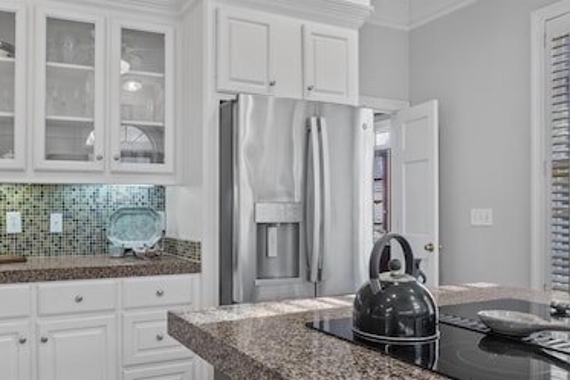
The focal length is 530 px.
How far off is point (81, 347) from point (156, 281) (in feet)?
1.67

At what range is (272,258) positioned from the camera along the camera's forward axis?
2.91 meters

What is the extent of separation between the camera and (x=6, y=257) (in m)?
2.79

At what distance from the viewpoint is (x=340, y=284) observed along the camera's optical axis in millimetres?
3067

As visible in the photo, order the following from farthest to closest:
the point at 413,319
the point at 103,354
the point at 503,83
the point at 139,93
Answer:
the point at 503,83
the point at 139,93
the point at 103,354
the point at 413,319

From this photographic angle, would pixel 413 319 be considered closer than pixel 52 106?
Yes

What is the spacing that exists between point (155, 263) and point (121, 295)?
9.8 inches

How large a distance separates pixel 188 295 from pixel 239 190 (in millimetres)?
644

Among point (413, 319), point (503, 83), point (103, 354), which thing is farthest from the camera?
point (503, 83)

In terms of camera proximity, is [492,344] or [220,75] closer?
[492,344]

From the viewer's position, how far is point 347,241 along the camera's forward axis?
3110mm

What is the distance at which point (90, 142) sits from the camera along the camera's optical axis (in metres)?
2.89

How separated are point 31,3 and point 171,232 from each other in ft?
4.91

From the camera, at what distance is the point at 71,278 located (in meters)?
2.49

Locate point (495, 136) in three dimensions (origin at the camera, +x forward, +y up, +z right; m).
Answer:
(3.91, 0.35, 1.42)

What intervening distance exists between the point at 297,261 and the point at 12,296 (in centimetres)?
150

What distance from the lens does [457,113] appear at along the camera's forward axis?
13.7 ft

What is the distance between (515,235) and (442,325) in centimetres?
272

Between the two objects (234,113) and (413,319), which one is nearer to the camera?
(413,319)

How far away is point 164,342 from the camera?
2.75 m

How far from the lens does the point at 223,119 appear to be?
291 cm

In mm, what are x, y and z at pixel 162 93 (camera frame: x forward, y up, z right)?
(3161, 572, -737)

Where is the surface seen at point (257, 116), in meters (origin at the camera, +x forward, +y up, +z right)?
(2.87, 0.38, -0.16)
